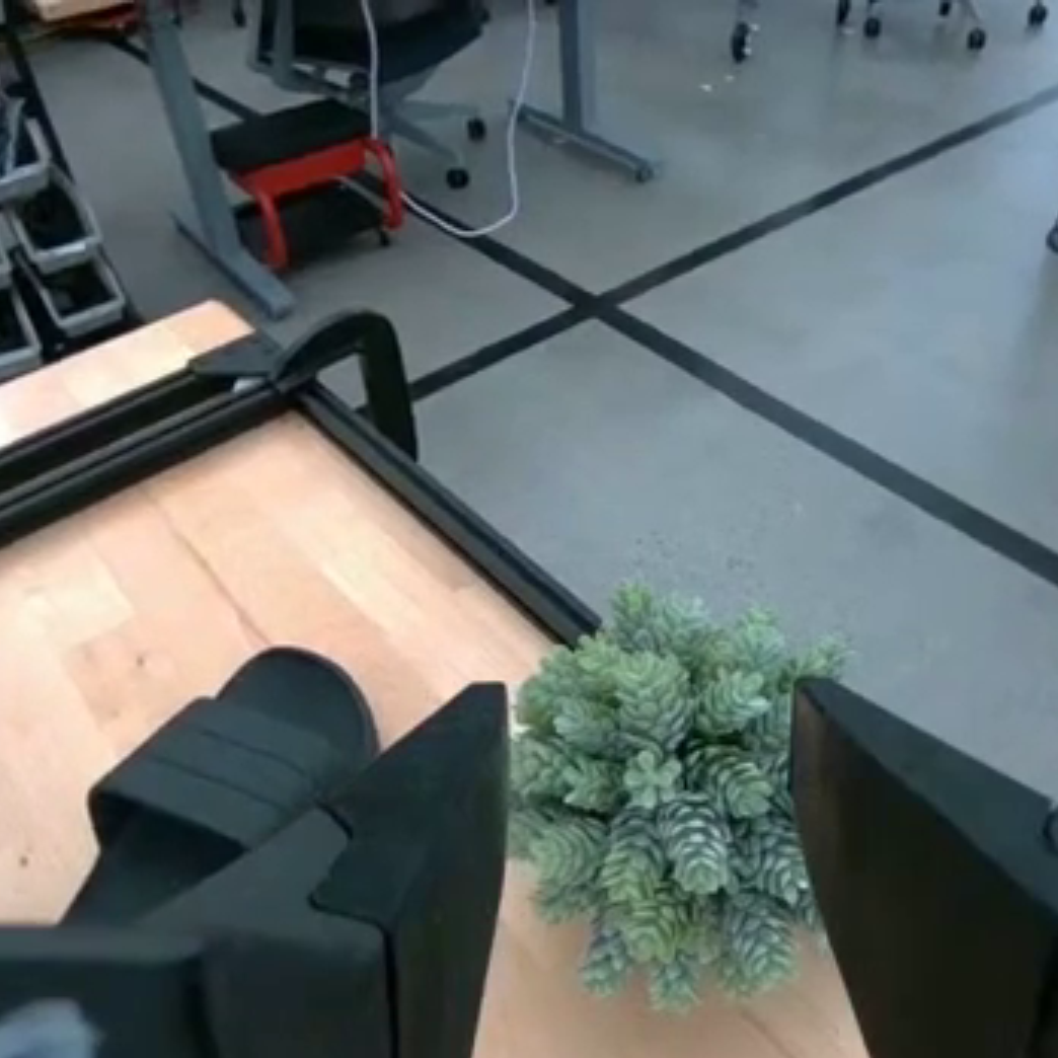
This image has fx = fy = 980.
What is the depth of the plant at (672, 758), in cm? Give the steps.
True span ≈ 13.7 cm
Edge pixels: (653, 1002), (686, 599)
Apparent span = √((686 - 653)² + (1002 - 599)²) = 404 px
Distance = focal length · true span / apparent span = 980 · 13.7 / 404 = 33.2 cm
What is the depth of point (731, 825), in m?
0.315
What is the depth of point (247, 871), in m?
0.064
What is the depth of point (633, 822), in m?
0.315
